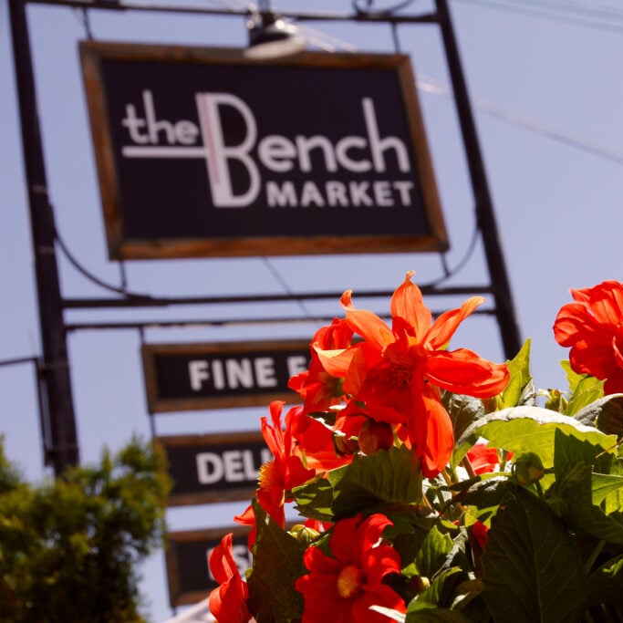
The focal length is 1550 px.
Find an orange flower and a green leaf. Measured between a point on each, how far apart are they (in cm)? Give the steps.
Orange flower: at (413, 370), depth ≈ 95.2 cm
Green leaf: at (533, 430), depth ≈ 92.9 cm
Offset across the image ≈ 8.1 cm
Depth offset = 95.2 - 92.9 = 2.3 cm
Total distance = sqrt(offset across the image^2 + depth offset^2) = sqrt(8.1^2 + 2.3^2) = 8.4 cm
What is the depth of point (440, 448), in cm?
94.5
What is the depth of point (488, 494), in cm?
92.8
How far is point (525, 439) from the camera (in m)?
0.93
